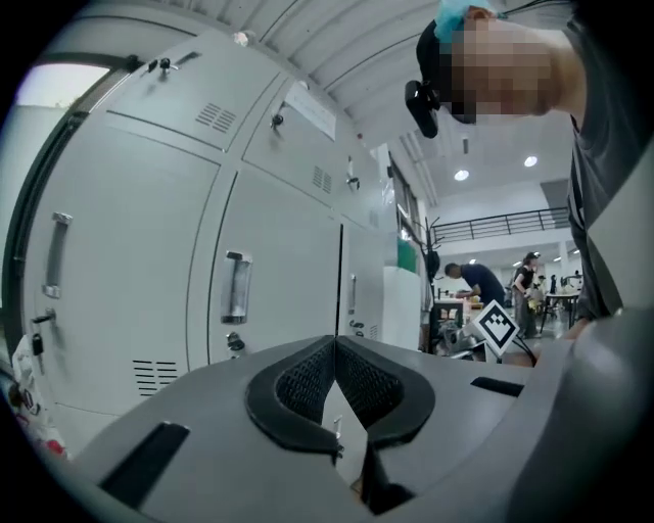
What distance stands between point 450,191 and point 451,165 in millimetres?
1244

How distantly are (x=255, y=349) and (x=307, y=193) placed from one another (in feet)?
1.143

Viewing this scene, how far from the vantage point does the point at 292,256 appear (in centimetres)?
31.2

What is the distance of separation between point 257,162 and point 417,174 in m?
5.577

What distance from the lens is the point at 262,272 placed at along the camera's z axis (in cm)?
26.1

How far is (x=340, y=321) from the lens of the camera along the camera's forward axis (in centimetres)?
38.7

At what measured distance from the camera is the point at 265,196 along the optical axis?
274 millimetres

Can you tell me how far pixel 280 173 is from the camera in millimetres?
302

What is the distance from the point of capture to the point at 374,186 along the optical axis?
0.659 m

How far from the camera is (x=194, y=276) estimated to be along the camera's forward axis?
181mm

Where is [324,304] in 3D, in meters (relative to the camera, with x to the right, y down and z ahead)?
(-0.016, 0.106, 0.367)

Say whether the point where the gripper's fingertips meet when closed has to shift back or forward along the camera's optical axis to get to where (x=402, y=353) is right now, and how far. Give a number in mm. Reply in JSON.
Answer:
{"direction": "back", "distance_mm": 35}

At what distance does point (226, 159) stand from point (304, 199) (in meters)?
0.183

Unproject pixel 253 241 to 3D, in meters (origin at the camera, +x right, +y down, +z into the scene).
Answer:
(-0.134, -0.034, 0.254)

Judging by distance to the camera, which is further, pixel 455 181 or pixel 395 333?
pixel 455 181

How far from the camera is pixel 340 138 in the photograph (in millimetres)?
492

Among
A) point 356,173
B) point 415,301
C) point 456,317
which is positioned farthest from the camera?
point 456,317

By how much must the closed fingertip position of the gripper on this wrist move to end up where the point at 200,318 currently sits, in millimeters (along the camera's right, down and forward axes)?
(-198, 30, 70)

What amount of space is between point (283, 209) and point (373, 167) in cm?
60.0

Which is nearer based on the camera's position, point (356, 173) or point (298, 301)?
point (298, 301)

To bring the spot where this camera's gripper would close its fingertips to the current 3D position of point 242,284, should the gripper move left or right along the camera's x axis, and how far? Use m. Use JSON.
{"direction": "left", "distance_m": 0.152}

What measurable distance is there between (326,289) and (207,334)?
0.863 feet

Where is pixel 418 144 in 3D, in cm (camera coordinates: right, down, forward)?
(233.2, -311.9, 323.9)

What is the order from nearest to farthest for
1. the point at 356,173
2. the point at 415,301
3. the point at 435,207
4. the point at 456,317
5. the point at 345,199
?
1. the point at 345,199
2. the point at 356,173
3. the point at 415,301
4. the point at 456,317
5. the point at 435,207

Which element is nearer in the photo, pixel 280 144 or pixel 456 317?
pixel 280 144

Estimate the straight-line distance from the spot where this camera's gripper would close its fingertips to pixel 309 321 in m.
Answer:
0.237

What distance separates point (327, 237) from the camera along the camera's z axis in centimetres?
39.5
